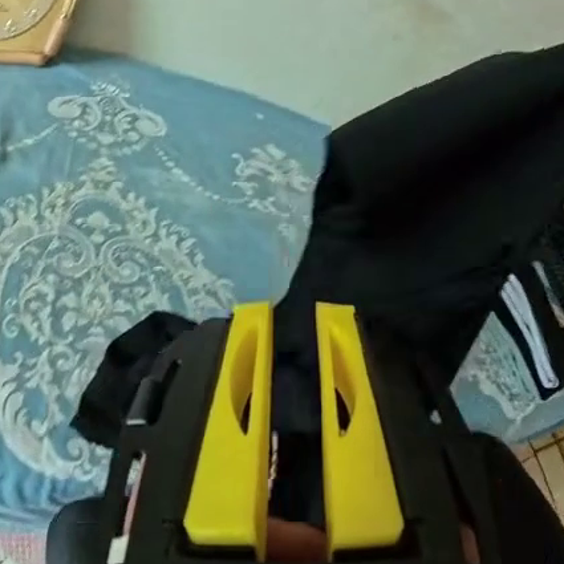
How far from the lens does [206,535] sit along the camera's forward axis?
0.06 m

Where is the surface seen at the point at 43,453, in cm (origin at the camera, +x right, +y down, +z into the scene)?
(-24.7, 16.8, 31.0)

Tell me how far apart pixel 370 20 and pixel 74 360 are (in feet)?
4.18

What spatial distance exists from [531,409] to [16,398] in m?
1.05

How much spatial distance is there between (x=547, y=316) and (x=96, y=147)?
1.18m

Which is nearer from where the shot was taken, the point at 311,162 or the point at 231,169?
the point at 231,169

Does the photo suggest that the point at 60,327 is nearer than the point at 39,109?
Yes

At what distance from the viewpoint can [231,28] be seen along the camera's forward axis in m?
1.00

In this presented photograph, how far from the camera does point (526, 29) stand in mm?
1110

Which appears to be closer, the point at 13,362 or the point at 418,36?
the point at 13,362

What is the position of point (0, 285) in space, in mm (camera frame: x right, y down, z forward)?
(-364, -3, 405)

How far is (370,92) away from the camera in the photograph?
1.27 metres

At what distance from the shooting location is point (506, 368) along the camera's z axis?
811 mm

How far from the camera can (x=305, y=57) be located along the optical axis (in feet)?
3.68

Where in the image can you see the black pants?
(450, 203)

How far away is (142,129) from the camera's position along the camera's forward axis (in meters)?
0.77

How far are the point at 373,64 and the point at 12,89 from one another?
3.637 ft

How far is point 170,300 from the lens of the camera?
0.52 m
